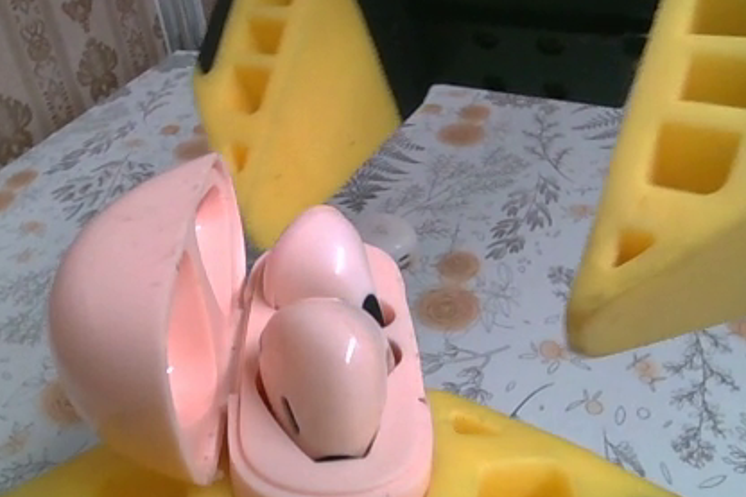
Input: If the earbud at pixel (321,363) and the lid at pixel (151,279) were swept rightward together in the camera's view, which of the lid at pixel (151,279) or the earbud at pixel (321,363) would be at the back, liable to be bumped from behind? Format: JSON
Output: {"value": "the lid"}
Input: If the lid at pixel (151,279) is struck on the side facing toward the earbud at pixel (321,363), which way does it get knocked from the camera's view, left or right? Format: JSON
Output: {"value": "left"}
